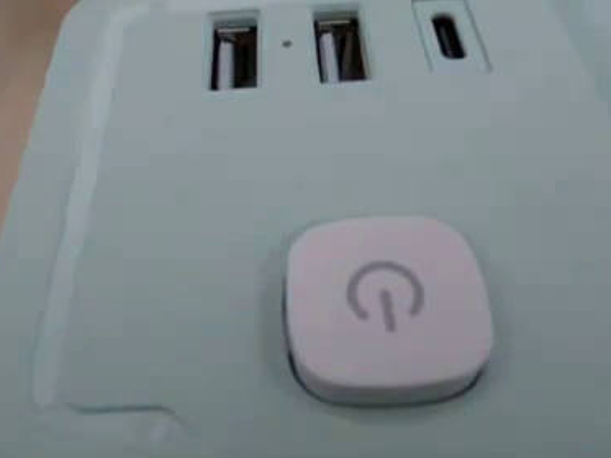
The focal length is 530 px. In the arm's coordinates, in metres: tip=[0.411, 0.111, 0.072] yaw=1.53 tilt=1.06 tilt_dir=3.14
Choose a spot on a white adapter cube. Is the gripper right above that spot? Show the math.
White adapter cube: at (390, 337)
Spot straight below the gripper: (334, 380)
Offset right in the image ~ 0.004 m
Offset up in the image ~ -0.026 m, after correcting for the viewing angle (in raw pixels, the point is above the landing spot)
Image right, in the arm's axes = (cos(yaw), sin(yaw)) = (cos(1.53), sin(1.53)) = (0.041, 0.999)
Image up, in the arm's axes = (-sin(yaw), cos(yaw)) = (-0.999, 0.041)
Move = offset right * image right + offset up * image up = 0.004 * (0.041, 0.999) + (-0.026) * (-0.999, 0.041) = (0.026, 0.003) m
Goal = tip + move = (0.411, 0.111) + (0.026, 0.003) = (0.437, 0.114) m
Length of the move = sqrt(0.026**2 + 0.003**2) = 0.026 m
Lined up (within 0.02 m)? 0.026 >= 0.02, so no
